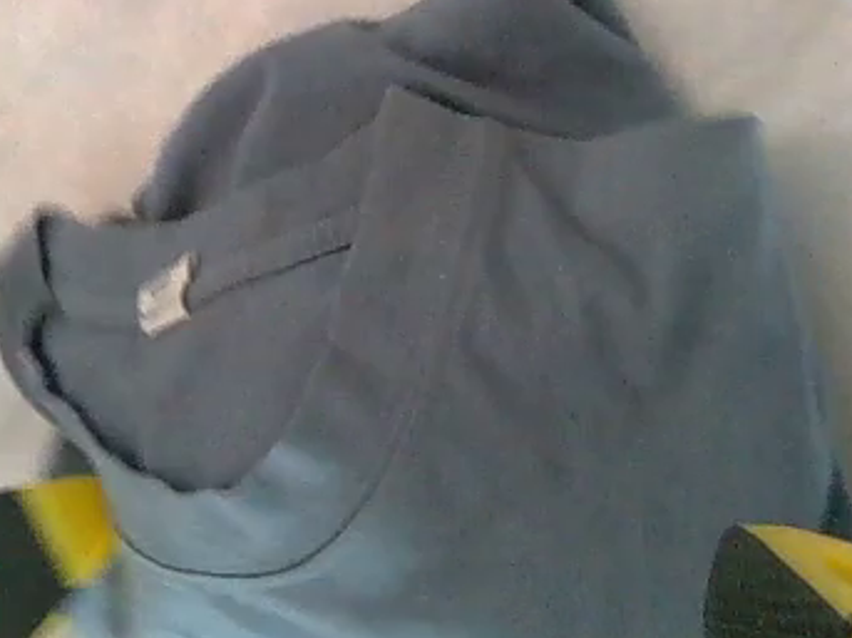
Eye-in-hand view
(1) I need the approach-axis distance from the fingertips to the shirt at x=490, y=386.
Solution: 0.111 m.
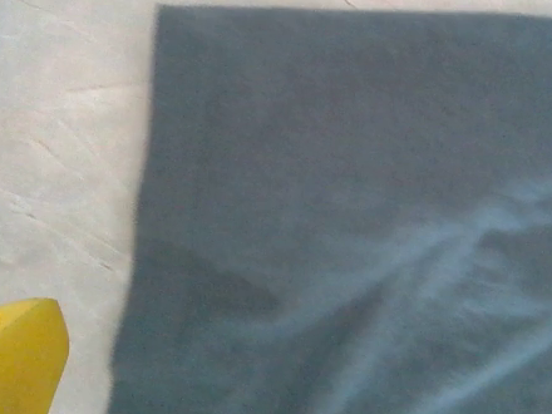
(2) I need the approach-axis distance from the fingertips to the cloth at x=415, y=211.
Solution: 0.099 m.
